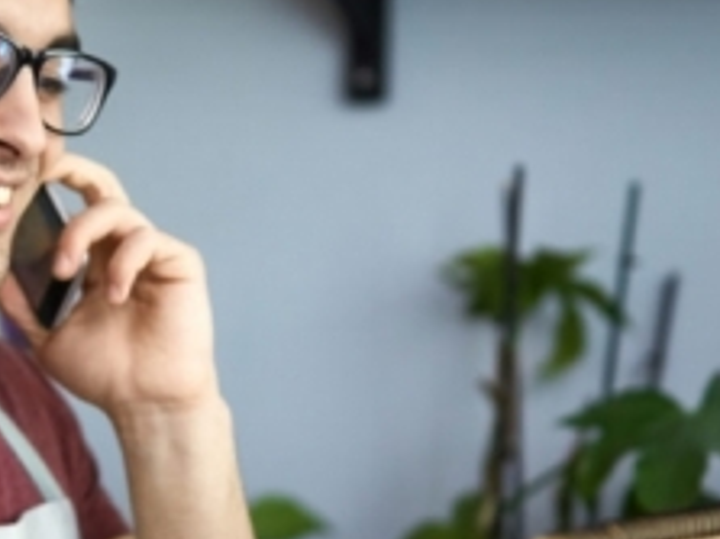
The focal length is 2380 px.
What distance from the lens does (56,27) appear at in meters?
1.53

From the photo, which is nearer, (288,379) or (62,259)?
(62,259)

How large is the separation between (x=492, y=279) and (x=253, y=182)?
313mm

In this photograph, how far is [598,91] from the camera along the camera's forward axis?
2.10 m

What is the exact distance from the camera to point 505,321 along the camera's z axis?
2075 mm

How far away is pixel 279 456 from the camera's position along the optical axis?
2325 millimetres

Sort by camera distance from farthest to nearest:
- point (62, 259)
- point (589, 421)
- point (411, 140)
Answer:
point (411, 140), point (589, 421), point (62, 259)

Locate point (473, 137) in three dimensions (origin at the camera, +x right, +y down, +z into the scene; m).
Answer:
(0.10, -0.12, 2.17)

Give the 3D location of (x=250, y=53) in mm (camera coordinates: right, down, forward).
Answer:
(-106, -210, 2310)

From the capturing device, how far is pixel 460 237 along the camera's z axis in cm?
218

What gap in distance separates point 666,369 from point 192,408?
1.99 feet

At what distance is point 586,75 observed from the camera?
6.92ft

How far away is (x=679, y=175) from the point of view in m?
2.06

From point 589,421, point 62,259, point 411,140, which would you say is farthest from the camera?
point 411,140

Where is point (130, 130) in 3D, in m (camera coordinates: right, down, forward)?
(-0.23, -0.14, 2.41)

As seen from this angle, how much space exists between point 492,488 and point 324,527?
196mm

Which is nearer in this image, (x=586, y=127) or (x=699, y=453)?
(x=699, y=453)

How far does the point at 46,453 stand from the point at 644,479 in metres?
0.44

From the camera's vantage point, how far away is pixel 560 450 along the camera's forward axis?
2.13 meters

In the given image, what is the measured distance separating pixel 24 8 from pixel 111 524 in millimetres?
403

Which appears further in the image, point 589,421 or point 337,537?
point 337,537

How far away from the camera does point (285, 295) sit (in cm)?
231

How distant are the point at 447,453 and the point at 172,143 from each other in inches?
17.2
